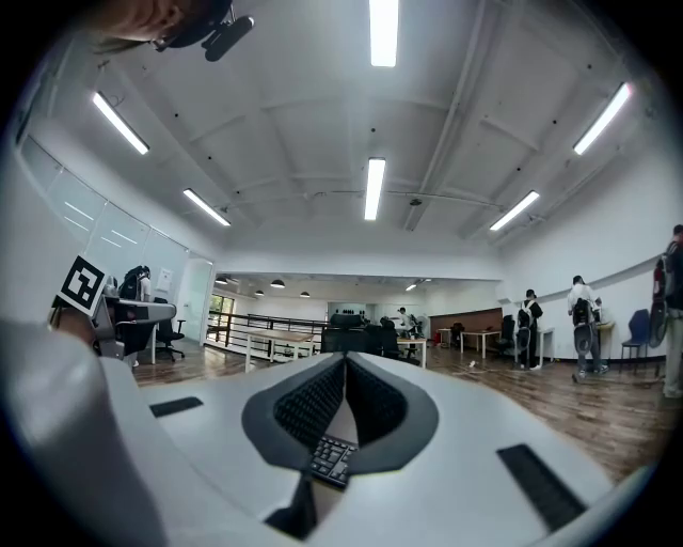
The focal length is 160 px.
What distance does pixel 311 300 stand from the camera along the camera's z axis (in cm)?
473.1

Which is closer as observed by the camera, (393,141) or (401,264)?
(393,141)

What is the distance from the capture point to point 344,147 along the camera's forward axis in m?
2.15

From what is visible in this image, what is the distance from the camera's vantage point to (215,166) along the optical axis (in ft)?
7.49

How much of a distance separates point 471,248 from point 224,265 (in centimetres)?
654.4

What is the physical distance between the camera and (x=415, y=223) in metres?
3.42

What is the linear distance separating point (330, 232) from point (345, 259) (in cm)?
78.3

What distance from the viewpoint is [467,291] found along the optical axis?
446.8 cm

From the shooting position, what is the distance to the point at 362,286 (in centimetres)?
490.5

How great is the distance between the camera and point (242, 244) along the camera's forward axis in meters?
3.96

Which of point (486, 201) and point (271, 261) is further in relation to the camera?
point (271, 261)

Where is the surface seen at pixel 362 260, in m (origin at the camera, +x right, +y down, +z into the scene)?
(0.414, -0.324, 3.589)

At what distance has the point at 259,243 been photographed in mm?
3913

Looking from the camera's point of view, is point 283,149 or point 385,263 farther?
point 385,263

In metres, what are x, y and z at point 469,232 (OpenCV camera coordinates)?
(3.030, -1.024, 3.279)

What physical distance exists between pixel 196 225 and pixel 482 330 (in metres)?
8.26

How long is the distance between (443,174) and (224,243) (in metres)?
5.50

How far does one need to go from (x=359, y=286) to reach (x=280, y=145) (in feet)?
13.17

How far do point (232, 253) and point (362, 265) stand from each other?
353.7 centimetres

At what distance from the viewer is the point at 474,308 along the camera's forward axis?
4.16m

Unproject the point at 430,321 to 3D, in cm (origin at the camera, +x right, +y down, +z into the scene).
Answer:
(293.5, 157.0, 498.3)
